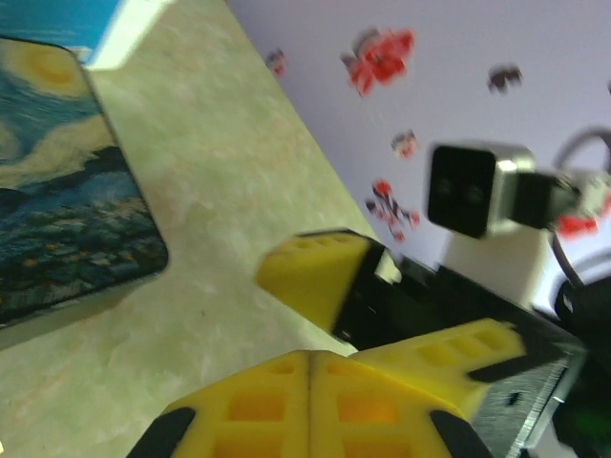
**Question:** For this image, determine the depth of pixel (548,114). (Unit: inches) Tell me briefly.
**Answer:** The range from the camera to pixel (548,114) is 20 inches.

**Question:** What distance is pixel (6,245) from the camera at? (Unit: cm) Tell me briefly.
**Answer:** From where the picture was taken, pixel (6,245) is about 19 centimetres away.

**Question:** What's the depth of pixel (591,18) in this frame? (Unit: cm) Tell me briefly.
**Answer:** The distance from the camera to pixel (591,18) is 45 centimetres.

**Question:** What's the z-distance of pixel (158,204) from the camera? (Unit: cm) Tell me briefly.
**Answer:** Pixel (158,204) lies at roughly 36 centimetres from the camera.

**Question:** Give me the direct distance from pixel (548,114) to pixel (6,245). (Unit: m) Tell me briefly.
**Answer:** Pixel (548,114) and pixel (6,245) are 0.60 metres apart.

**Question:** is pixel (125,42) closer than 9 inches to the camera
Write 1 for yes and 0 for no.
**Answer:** 0

